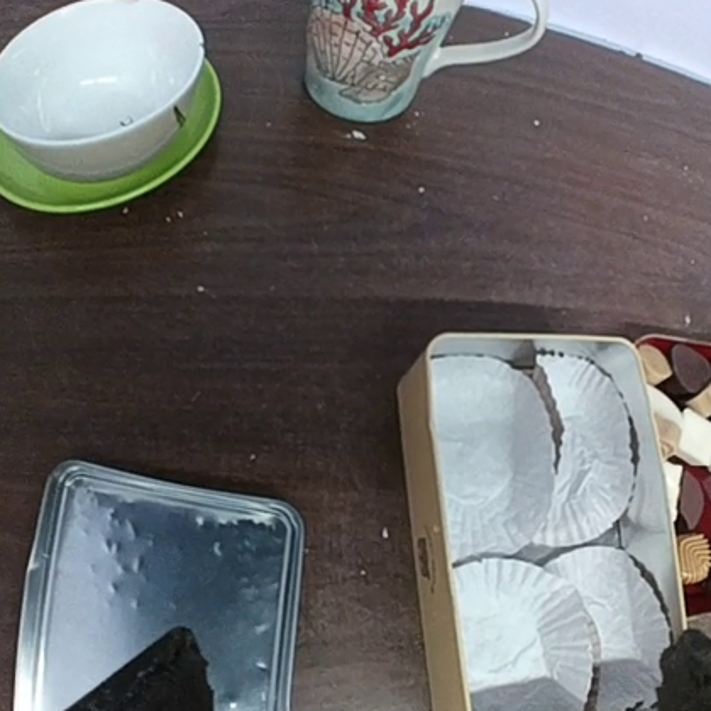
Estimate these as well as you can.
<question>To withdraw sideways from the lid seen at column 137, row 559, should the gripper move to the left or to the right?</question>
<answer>right</answer>
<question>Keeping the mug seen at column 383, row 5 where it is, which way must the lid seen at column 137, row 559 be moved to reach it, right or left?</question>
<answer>right</answer>
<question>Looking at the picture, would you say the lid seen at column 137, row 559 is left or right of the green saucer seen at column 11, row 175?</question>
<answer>right</answer>
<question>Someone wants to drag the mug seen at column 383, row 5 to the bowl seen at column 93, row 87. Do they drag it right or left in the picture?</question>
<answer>left</answer>
